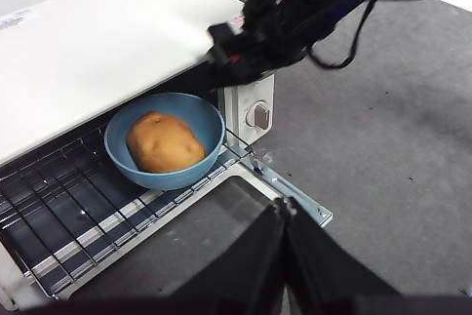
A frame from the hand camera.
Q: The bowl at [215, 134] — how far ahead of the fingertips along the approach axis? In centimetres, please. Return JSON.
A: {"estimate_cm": 36.5}
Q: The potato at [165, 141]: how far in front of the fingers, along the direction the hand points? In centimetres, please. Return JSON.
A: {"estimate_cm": 31.8}
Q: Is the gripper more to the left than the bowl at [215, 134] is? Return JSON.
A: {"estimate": false}
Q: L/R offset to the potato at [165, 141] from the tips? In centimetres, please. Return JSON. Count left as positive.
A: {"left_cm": 12.4}
